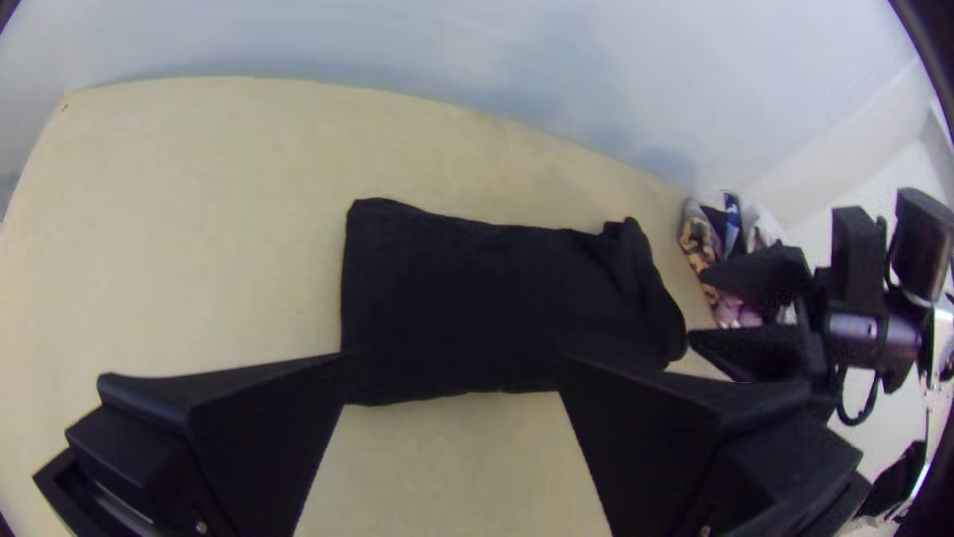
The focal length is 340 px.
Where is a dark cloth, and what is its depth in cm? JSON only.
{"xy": [532, 291], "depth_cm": 26.7}
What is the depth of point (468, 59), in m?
0.35
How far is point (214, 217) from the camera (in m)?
0.22
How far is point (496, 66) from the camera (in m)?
0.36
